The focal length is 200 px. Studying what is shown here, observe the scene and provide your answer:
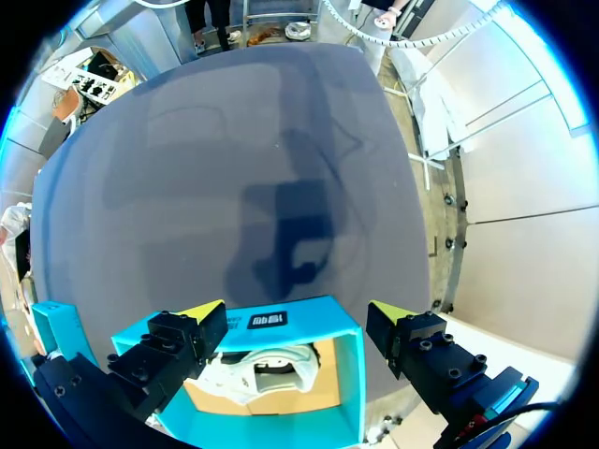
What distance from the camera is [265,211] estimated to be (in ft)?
1.11

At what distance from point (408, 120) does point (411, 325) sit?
1.72m

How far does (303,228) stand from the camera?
13.53 inches

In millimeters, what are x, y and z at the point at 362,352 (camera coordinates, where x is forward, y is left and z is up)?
(196, -78, -148)

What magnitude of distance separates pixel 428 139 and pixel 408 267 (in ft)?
4.23

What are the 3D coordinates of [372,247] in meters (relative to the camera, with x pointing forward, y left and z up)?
(0.352, -0.140, -0.034)

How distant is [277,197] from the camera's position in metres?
0.34

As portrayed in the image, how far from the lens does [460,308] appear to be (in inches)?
41.03

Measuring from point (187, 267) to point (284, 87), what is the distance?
1.402ft

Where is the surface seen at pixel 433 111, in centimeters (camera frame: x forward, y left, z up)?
(102.5, -101.4, 87.8)

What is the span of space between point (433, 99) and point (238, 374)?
5.956ft

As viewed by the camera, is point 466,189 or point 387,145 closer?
point 387,145

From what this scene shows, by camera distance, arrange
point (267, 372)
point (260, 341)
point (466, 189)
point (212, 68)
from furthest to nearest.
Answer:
point (466, 189)
point (212, 68)
point (267, 372)
point (260, 341)

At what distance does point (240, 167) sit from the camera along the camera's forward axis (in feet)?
1.12

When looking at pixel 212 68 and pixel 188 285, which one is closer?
pixel 188 285

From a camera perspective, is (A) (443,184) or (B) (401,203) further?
(A) (443,184)

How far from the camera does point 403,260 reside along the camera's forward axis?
0.36 metres

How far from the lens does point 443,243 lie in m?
1.20

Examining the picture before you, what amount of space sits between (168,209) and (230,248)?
152 millimetres

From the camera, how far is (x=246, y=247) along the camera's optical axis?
0.33 meters

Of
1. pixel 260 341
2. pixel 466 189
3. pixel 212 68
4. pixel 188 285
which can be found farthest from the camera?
pixel 466 189

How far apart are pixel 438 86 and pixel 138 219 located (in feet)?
6.29

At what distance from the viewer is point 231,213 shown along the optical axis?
1.097ft
